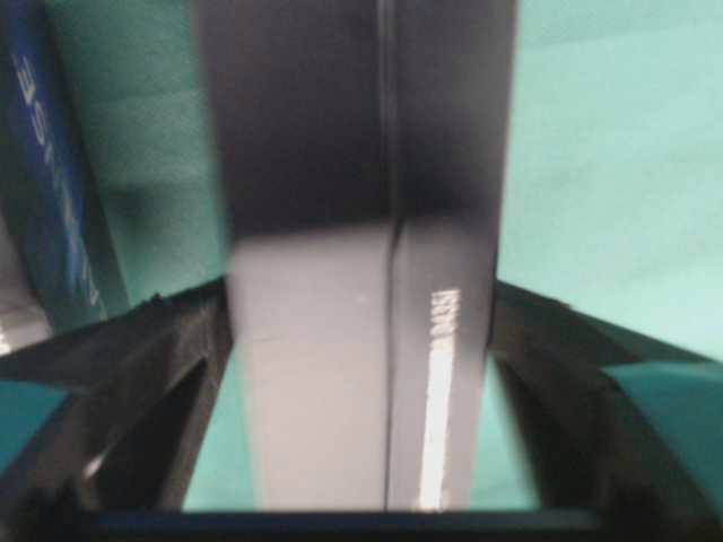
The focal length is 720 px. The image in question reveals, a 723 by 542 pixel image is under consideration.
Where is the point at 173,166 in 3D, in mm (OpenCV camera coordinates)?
(-52, -29, 209)

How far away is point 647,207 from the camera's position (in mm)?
267

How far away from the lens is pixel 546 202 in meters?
0.25

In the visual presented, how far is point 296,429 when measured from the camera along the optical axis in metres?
0.15

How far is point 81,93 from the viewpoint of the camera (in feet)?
0.62

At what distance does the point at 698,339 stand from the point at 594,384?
0.25 meters

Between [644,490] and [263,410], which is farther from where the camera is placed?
[263,410]

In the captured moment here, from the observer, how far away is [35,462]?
3.48 inches

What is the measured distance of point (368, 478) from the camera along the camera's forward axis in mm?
158

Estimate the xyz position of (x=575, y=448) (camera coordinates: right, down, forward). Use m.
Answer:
(0.038, 0.031, 0.123)

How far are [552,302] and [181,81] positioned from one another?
0.384 ft

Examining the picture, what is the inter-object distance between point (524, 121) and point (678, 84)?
0.182ft

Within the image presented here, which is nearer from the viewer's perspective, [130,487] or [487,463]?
[130,487]

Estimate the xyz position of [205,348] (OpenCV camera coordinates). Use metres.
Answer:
(-0.030, 0.017, 0.150)

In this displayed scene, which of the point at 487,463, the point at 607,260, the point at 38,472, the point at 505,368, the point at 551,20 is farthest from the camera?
the point at 487,463

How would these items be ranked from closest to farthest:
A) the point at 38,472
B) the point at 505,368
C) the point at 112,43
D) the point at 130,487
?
the point at 38,472, the point at 130,487, the point at 505,368, the point at 112,43

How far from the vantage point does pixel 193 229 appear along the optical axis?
8.77 inches

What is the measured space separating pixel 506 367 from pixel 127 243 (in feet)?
0.41

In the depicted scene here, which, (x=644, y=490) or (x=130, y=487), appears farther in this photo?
(x=130, y=487)

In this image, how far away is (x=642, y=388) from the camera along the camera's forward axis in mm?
96

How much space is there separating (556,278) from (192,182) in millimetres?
143

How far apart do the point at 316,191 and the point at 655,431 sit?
68 millimetres

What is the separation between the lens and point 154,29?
18.4 centimetres
